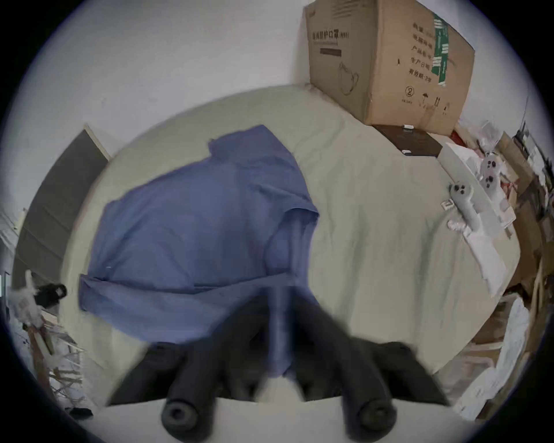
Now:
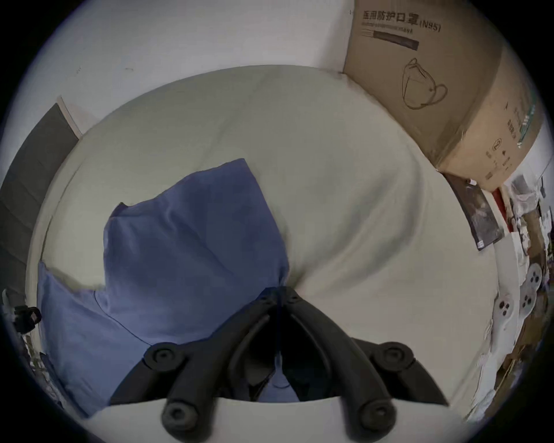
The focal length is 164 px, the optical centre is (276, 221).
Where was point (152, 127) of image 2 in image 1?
[196, 134]
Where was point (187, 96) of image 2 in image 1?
[211, 117]
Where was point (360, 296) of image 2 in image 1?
[303, 163]
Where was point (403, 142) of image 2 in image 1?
[338, 116]
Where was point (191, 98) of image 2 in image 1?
[215, 118]
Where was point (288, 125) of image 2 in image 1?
[271, 122]
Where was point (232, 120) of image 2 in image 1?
[244, 125]
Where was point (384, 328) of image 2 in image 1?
[318, 173]
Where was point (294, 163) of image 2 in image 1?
[275, 135]
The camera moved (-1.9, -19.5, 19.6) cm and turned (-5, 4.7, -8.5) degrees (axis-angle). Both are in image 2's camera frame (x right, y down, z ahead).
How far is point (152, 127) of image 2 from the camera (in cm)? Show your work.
In image 1: (196, 134)
Lens distortion: too large to triangulate
Depth by eye ≈ 22.3 cm
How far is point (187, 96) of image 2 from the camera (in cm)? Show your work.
In image 1: (211, 117)
Lens distortion: too large to triangulate
Depth by eye ≈ 28.4 cm
